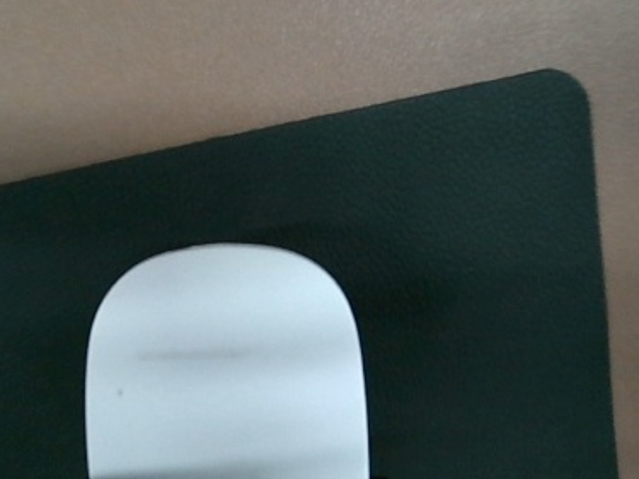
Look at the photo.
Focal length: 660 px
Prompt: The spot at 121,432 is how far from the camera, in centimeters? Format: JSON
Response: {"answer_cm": 14.0}

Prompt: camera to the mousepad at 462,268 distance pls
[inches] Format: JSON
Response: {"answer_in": 6.6}

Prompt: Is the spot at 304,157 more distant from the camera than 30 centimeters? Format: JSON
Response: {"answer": false}

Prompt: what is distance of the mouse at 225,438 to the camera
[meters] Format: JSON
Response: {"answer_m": 0.142}

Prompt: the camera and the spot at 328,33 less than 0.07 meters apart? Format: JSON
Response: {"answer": false}

